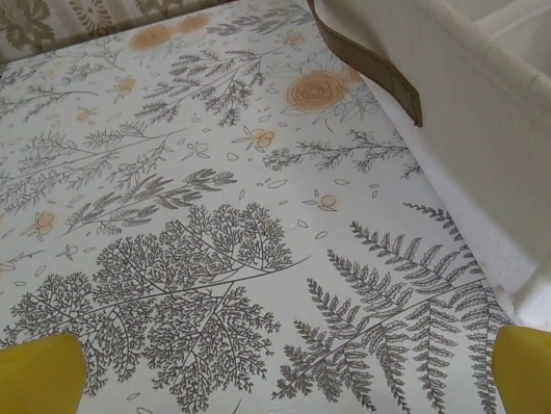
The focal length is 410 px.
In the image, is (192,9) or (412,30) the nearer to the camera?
(412,30)

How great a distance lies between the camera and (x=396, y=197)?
0.211 meters

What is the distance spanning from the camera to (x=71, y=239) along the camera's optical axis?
0.238 metres

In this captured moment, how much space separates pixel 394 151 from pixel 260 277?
0.104 m

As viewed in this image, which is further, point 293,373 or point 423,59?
point 293,373

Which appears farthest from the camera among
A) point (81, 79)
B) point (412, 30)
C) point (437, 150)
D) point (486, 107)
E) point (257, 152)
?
point (81, 79)

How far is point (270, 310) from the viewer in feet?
0.616

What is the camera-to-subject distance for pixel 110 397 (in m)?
0.179

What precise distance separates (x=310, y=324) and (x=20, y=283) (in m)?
0.166

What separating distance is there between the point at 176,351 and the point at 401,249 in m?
0.115

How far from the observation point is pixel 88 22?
0.409 m

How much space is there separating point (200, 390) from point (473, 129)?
0.148 meters

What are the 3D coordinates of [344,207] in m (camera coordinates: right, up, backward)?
(0.036, 0.000, -0.213)

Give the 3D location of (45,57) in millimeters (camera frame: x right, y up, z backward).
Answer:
(-219, 142, -380)

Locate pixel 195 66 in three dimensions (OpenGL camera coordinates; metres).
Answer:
(-0.063, 0.112, -0.320)

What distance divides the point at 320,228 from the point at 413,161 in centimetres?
6.5

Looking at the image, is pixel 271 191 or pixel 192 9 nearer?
pixel 271 191

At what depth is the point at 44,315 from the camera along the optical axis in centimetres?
21.1

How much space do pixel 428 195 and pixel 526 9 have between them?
0.091 meters

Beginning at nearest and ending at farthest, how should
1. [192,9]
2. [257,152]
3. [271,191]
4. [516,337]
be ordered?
[516,337] < [271,191] < [257,152] < [192,9]

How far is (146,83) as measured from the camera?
320mm

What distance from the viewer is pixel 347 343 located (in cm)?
17.2

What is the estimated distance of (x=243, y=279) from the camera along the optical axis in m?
0.200
